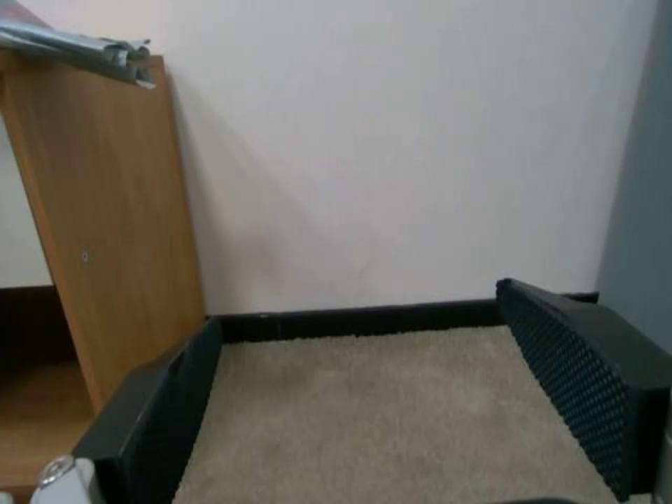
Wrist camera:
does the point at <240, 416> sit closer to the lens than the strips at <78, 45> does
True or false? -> false
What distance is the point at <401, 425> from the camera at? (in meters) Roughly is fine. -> 0.58 meters
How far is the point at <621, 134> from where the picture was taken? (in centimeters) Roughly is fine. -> 63 centimeters
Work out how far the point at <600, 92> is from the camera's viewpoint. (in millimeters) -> 607 millimeters
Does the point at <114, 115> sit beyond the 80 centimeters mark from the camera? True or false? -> false
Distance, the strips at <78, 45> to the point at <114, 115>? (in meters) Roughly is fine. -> 0.16 meters
